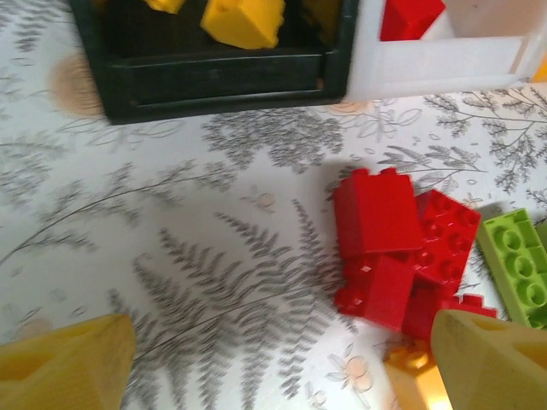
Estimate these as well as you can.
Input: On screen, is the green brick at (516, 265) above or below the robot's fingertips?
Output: above
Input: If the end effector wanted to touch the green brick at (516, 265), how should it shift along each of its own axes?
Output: 13.8 centimeters right, 4.4 centimeters down, 8.9 centimeters forward
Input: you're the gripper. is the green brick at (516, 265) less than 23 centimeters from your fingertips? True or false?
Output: true
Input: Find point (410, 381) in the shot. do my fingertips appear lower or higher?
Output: higher
